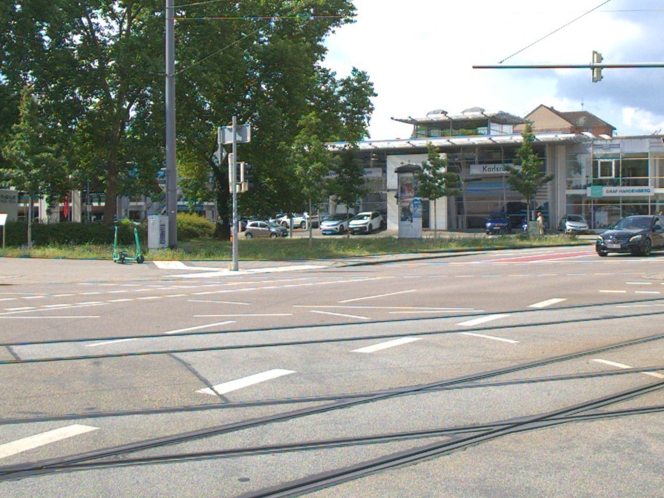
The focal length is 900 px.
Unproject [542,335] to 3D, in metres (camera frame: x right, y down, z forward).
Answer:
(2.61, 1.02, 11.23)

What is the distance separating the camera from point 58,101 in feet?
141

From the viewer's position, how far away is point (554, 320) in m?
13.2

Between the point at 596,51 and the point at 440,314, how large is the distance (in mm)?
16263

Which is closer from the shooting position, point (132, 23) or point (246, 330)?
point (246, 330)

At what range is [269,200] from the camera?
5632 centimetres

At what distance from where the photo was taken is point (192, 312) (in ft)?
46.9

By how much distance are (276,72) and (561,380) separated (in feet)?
144

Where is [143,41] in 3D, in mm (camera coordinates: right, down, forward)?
(-8846, -9243, 41686)

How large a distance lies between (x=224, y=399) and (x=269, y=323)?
525 centimetres

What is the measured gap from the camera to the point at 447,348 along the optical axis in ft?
33.9

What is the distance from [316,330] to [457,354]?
2818 mm

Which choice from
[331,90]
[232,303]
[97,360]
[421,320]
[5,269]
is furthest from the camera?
[331,90]

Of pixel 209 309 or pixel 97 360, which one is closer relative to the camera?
pixel 97 360

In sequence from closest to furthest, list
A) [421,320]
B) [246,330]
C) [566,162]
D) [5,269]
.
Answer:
[246,330] → [421,320] → [5,269] → [566,162]

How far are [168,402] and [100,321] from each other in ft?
20.1

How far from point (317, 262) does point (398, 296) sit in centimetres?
1465

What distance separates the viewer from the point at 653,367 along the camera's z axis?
9115 mm

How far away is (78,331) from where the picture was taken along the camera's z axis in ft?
40.8

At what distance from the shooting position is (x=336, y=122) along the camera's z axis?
5317 centimetres

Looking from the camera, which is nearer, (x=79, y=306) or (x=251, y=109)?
(x=79, y=306)

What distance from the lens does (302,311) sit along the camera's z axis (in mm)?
14432

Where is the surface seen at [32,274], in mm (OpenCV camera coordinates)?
(-8589, 702, 25701)
